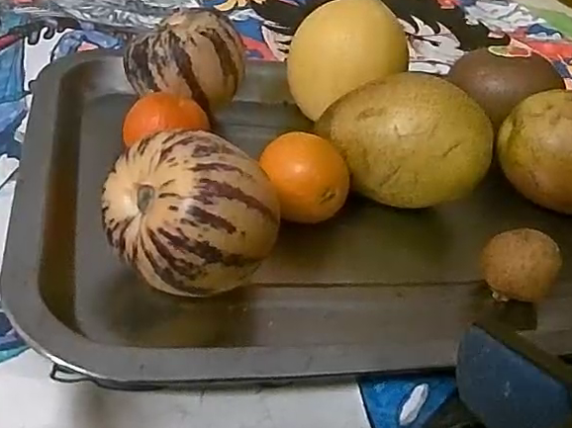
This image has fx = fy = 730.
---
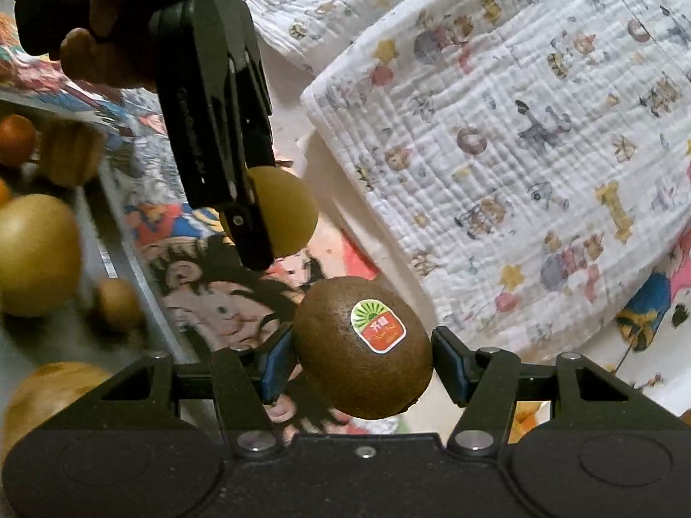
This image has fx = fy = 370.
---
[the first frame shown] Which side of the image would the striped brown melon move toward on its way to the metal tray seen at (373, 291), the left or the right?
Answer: right
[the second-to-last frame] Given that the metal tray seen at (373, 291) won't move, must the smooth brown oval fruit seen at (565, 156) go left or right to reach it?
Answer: left
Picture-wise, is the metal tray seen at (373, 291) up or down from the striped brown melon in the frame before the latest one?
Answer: down
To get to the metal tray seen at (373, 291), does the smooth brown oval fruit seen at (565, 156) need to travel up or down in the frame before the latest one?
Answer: down
